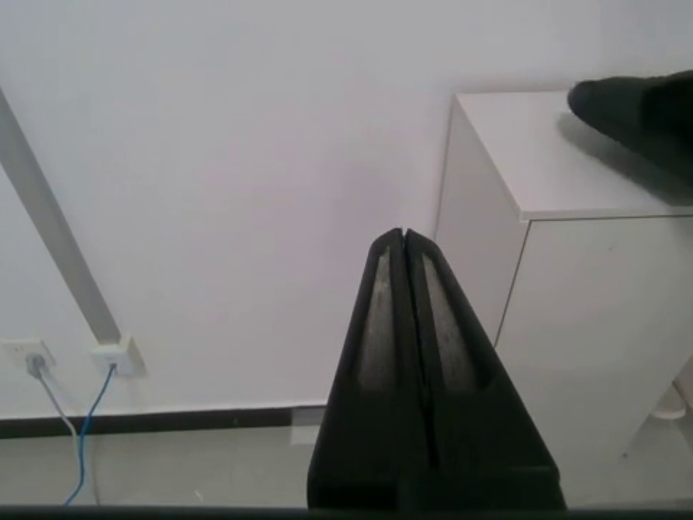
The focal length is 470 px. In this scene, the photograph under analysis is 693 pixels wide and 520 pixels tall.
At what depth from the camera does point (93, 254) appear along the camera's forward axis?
849mm

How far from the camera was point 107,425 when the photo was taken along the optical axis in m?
1.195

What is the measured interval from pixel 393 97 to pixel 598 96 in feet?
0.934

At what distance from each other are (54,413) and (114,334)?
0.377 meters

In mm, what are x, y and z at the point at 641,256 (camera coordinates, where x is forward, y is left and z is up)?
(473, -302, 4)

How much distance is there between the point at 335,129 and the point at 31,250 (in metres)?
0.575

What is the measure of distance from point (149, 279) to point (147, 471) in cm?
54.9

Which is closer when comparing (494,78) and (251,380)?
(494,78)

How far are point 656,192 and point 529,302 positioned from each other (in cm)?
16.4

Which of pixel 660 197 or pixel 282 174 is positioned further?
pixel 282 174

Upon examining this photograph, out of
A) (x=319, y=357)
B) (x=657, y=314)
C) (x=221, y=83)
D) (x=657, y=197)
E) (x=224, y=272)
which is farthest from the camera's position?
(x=319, y=357)

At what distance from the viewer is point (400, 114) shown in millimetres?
709

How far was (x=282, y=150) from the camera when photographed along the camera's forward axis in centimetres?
73.6

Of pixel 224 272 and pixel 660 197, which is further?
pixel 224 272

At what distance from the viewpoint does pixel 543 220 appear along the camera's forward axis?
17.24 inches

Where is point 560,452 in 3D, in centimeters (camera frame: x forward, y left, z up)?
(76.7, -35.5, -32.0)

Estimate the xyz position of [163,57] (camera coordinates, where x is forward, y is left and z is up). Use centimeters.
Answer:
(64.5, 24.3, 27.0)

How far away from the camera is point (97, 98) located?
2.218ft

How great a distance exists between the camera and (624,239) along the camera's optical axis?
0.457 m

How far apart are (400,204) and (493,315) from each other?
1.038 ft

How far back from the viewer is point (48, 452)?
118.3 centimetres

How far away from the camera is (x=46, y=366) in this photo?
1053 mm

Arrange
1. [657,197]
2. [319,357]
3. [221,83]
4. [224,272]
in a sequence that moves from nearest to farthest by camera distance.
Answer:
1. [657,197]
2. [221,83]
3. [224,272]
4. [319,357]
